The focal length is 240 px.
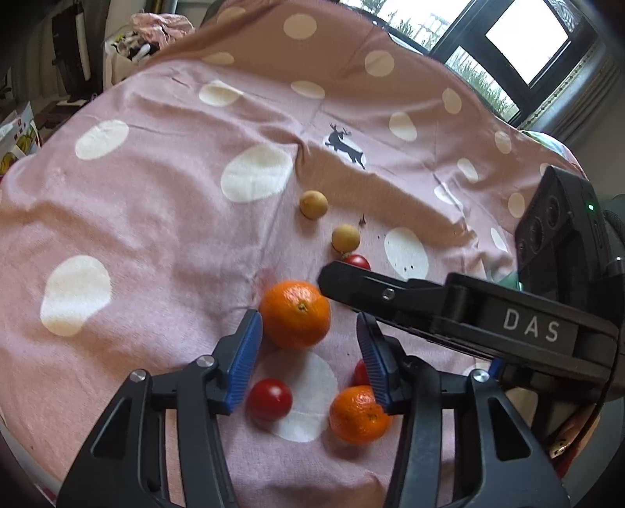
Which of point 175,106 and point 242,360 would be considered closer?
point 242,360

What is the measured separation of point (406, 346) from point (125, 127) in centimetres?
37.3

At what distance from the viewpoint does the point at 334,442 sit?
0.424 ft

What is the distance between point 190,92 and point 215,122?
10.9 cm

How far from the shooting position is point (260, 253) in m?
0.151

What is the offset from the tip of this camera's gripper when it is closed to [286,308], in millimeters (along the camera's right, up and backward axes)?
(-15, 5, -2)

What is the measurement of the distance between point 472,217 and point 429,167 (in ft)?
0.418

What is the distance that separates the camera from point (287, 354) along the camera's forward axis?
15.5cm

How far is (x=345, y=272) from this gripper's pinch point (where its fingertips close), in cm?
3.8

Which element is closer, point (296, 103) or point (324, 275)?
point (324, 275)

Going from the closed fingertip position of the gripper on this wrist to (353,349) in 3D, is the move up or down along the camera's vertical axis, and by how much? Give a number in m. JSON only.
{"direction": "down", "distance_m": 0.038}

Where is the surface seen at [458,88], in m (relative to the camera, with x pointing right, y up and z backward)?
(0.357, 0.412, -0.401)

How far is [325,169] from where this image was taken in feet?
0.769

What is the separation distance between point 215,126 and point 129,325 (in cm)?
21.4

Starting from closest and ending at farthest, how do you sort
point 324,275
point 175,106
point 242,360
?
point 242,360 < point 324,275 < point 175,106

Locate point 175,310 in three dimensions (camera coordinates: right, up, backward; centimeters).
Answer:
(-8.5, -3.4, -12.8)

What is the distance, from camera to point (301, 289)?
0.142 metres

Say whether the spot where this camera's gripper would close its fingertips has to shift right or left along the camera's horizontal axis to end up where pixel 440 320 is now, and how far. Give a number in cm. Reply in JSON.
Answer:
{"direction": "right", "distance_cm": 3.5}

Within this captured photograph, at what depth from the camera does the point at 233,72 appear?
315mm

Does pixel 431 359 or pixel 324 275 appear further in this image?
pixel 431 359

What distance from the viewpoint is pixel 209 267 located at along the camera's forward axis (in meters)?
0.146

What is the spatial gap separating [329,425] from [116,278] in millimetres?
182

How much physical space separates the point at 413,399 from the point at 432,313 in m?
0.028

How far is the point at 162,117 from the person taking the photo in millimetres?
202

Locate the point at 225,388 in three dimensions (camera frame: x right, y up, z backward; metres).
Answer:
(-0.030, -0.045, -0.069)

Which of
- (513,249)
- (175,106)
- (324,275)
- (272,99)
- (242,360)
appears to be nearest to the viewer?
(242,360)

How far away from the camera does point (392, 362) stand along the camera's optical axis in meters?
0.078
